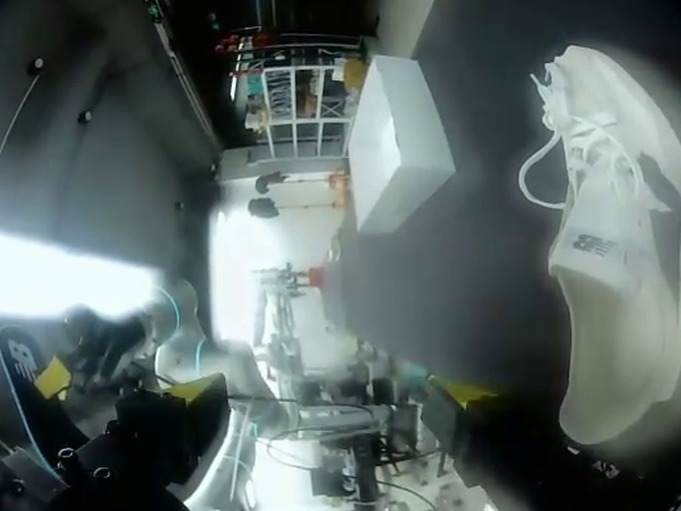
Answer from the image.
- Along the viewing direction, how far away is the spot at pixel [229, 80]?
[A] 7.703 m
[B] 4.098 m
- B
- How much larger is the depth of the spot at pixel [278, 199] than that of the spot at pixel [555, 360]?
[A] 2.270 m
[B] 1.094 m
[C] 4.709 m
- C
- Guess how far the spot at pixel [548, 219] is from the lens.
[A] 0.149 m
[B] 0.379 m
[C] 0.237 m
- C
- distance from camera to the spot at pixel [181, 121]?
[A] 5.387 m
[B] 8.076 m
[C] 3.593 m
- C
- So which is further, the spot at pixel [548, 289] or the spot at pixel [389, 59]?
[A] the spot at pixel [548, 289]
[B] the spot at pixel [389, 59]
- B
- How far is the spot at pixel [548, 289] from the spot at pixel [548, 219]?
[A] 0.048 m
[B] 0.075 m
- B
